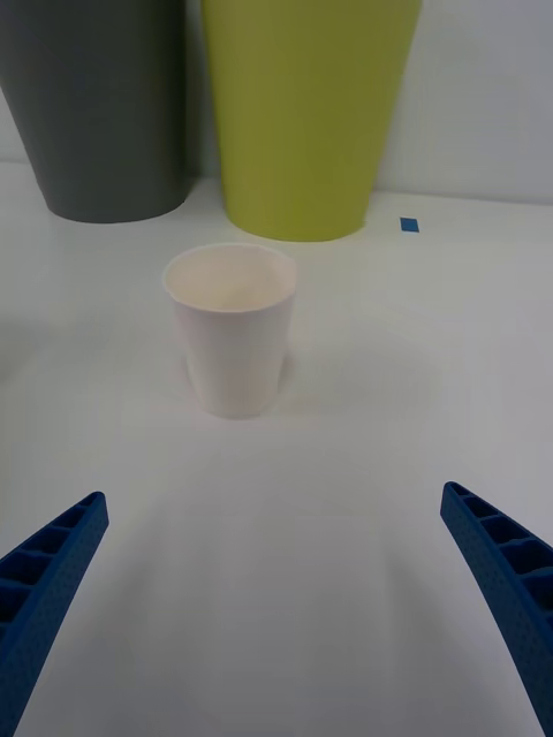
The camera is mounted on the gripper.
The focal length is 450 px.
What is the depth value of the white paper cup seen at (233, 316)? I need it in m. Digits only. 0.208
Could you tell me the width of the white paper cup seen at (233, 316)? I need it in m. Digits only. 0.057
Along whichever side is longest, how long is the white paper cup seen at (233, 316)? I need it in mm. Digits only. 100
